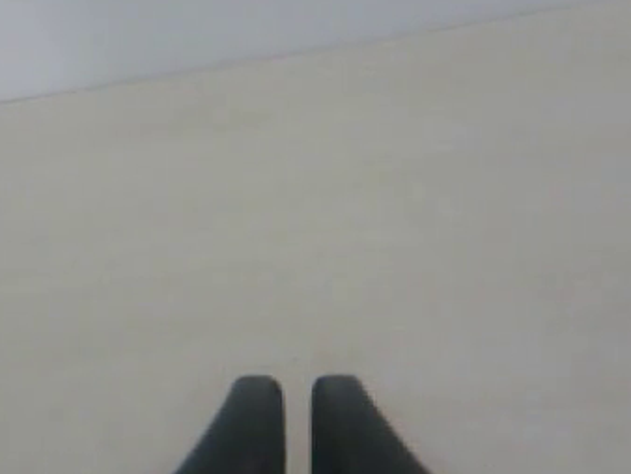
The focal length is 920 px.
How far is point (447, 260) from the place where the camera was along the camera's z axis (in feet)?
1.470

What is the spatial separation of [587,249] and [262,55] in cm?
30.1

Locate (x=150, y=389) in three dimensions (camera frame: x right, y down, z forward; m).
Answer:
(-0.073, 0.067, 0.403)

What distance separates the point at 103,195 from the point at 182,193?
0.165ft

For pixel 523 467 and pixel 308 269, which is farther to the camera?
pixel 308 269

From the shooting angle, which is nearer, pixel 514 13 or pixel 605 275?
pixel 605 275

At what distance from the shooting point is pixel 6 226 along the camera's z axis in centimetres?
53.8

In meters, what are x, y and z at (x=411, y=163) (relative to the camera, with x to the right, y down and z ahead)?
(0.055, -0.043, 0.529)

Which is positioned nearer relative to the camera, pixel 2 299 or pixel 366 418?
pixel 366 418

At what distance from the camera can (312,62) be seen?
2.178ft

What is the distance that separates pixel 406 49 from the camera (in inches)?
25.91

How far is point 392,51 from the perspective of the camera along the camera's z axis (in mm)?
658

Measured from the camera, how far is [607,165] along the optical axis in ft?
1.622

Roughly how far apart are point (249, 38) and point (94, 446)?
13.56 inches

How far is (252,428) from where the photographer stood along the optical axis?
3.88 inches

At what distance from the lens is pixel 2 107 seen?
65.6 cm

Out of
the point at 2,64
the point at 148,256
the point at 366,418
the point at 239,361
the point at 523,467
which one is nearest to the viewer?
the point at 366,418

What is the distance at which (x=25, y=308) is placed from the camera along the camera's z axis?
46.7 cm

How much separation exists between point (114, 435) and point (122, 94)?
1.126 ft

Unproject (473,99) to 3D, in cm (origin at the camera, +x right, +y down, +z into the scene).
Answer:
(9.9, -8.6, 57.9)

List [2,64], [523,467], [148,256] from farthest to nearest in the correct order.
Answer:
[2,64] → [148,256] → [523,467]

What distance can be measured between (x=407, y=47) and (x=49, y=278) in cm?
31.4

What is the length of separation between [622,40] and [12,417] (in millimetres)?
451
